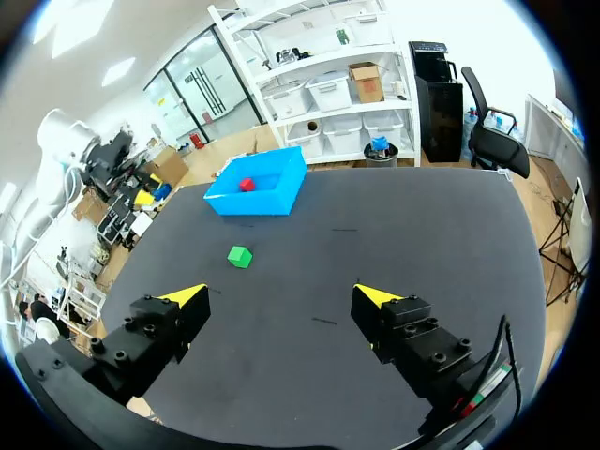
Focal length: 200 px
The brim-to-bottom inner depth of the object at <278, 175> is 7 centimetres.
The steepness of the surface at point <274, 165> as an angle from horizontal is 85 degrees.
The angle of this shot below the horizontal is 45 degrees.
